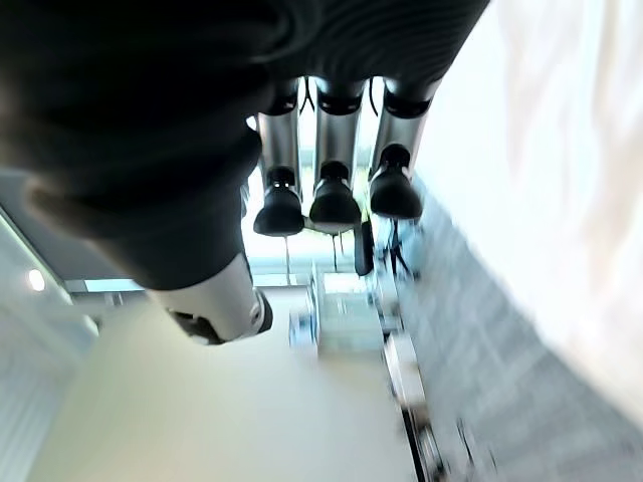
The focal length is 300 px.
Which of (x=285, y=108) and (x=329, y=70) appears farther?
(x=285, y=108)

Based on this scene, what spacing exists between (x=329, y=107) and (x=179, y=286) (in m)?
0.085

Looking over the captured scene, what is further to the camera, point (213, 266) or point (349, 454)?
point (349, 454)

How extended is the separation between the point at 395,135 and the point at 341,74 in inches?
2.60

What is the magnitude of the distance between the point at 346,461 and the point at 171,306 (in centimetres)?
219.7

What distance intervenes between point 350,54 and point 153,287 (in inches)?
3.60

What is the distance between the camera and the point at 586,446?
88.8 cm

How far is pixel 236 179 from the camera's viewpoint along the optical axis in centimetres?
6.2

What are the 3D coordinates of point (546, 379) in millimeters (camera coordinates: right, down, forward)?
(800, 438, 1040)

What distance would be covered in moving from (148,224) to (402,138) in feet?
0.346

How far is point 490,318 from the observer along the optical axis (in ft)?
4.363

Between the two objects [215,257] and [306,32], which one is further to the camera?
[215,257]

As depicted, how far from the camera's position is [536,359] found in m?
1.083

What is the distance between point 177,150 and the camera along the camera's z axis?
0.159 feet

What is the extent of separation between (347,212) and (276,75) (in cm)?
9.0

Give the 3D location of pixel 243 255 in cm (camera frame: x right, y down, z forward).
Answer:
(-2.6, 0.1, 11.4)

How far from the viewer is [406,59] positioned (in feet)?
0.213

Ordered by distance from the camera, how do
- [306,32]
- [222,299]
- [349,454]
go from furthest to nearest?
[349,454]
[222,299]
[306,32]

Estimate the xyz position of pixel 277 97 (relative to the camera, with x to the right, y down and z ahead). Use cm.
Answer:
(-1.3, -5.7, 11.1)

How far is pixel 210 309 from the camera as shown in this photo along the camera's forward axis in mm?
123

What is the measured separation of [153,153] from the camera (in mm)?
47

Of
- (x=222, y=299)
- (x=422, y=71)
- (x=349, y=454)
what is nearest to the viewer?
(x=422, y=71)

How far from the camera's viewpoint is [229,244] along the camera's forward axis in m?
0.085
